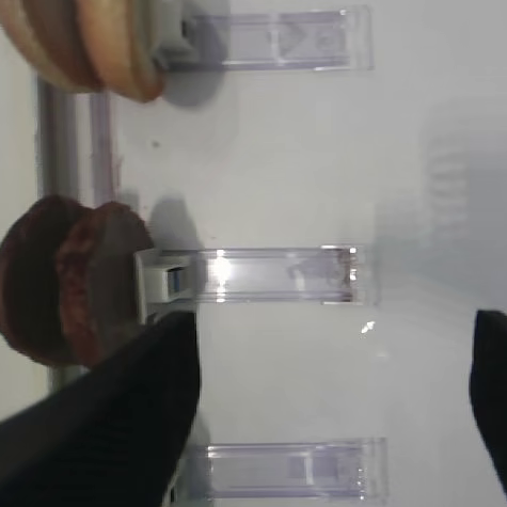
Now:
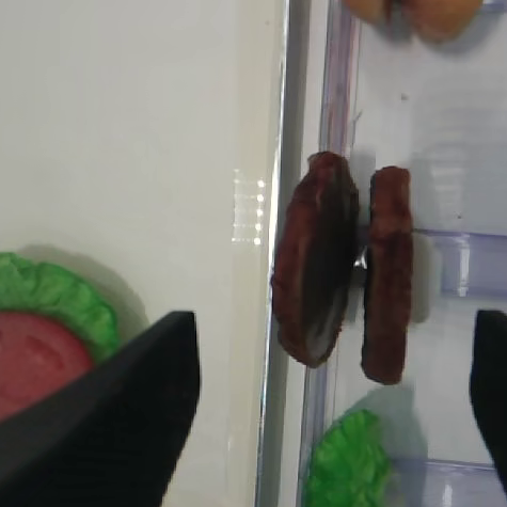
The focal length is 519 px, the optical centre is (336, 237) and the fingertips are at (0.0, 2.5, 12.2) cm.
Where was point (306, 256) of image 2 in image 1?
[7, 277]
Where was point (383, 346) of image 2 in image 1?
[77, 340]
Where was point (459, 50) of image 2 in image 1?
[195, 104]
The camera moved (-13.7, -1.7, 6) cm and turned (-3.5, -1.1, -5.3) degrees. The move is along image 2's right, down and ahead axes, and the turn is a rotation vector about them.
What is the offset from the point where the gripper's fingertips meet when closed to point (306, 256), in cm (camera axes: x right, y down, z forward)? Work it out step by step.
Match in image 1: (7, 277)
Lens distortion: small
With the camera's turn undone = (7, 277) rotated by (3.5, 1.1, 5.3) degrees = (20, 215)
Parallax in x = 20 - 306 = -286 px
Pixels from centre = 20 - 336 = -316 px
Depth = (focal length * move right - pixels from centre * move ahead) / parallax = (519 * (-13.7) - (-316) * 6) / (-286) = (-7110.3 - (-1896)) / (-286) = -5214.3 / (-286) = 18.2 cm
Right of the camera = (x - centre x) * depth / focal length = (306 - 336) * 18.2 / 519 = -1.1 cm
Down from the camera = (y - centre y) * depth / focal length = (256 - 237) * 18.2 / 519 = 0.7 cm
From the fingertips = (right, down, depth) - fingertips = (-1.1, 0.7, 18.2) - (0.0, 2.5, 12.2) = (-1.1, -1.8, 6.0) cm
Between the fingers? no
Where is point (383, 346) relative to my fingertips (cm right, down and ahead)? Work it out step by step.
Match in image 1: (77, 340)
Lens distortion: small
With the camera's turn undone = (77, 340) rotated by (3.5, 1.1, 5.3) degrees = (85, 283)
Parallax in x = 85 - 383 = -298 px
Pixels from centre = 85 - 336 = -251 px
Depth = (focal length * move right - pixels from centre * move ahead) / parallax = (519 * (-13.7) - (-251) * 6) / (-298) = (-7110.3 - (-1506)) / (-298) = -5604.3 / (-298) = 18.8 cm
Right of the camera = (x - centre x) * depth / focal length = (383 - 336) * 18.8 / 519 = 1.7 cm
Down from the camera = (y - centre y) * depth / focal length = (346 - 237) * 18.8 / 519 = 3.9 cm
From the fingertips = (right, down, depth) - fingertips = (1.7, 3.9, 18.8) - (0.0, 2.5, 12.2) = (1.7, 1.4, 6.6) cm
Between the fingers? no
